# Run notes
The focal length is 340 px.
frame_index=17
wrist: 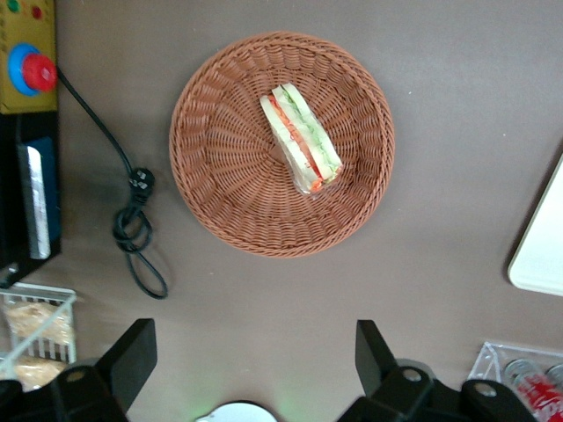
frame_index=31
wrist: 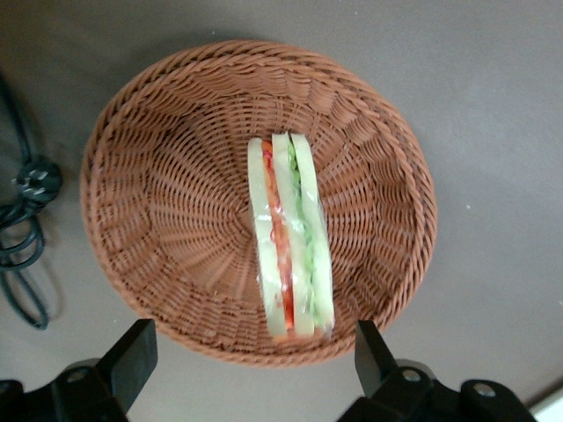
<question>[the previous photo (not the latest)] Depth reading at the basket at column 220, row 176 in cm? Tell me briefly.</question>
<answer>About 50.2 cm.</answer>
